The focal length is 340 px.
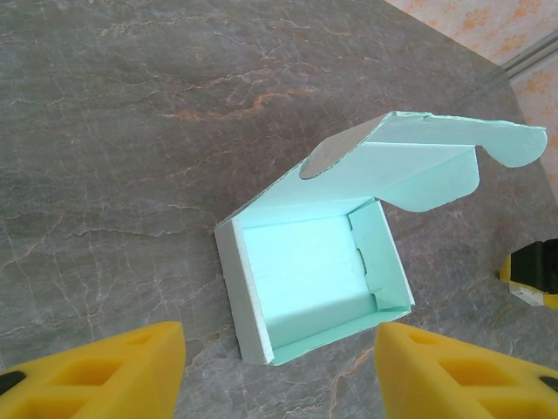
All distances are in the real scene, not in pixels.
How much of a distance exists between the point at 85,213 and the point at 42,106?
0.082 metres

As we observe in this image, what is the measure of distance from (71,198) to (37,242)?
35 millimetres

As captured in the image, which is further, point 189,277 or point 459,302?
point 459,302

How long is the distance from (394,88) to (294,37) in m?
0.170

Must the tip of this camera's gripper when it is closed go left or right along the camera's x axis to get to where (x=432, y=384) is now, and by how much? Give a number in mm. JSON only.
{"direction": "right", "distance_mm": 27}

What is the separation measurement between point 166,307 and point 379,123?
0.186m

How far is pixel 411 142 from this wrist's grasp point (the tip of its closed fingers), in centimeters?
13.7

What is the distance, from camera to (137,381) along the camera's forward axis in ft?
0.213

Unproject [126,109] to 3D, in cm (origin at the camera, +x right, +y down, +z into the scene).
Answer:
(-11.6, -7.9, 26.8)

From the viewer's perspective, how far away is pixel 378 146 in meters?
0.181

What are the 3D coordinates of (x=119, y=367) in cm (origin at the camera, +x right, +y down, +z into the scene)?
(-3.1, 3.1, 6.7)

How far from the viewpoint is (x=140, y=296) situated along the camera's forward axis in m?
0.229

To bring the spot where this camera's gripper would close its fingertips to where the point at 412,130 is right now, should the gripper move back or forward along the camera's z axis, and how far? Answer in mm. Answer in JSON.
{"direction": "forward", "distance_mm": 65}

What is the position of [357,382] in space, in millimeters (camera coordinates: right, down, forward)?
(71, 149, 294)

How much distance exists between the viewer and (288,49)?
0.393 metres

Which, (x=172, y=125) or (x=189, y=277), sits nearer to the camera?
(x=189, y=277)

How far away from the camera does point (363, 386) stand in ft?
0.970

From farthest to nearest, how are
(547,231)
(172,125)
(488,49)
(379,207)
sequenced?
(488,49)
(547,231)
(379,207)
(172,125)

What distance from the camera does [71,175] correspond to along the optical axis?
232 millimetres

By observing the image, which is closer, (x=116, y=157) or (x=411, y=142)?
(x=411, y=142)

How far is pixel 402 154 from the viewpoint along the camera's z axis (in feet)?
0.675

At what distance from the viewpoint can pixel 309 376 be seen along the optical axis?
27.3 centimetres

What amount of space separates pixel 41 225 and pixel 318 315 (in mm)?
216

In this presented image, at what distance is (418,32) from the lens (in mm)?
591

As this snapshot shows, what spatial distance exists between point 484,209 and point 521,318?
156 mm

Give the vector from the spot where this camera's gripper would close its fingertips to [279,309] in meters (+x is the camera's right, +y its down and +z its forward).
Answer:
(0.003, 0.045, 0.183)

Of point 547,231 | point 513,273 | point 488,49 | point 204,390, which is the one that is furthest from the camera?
point 488,49
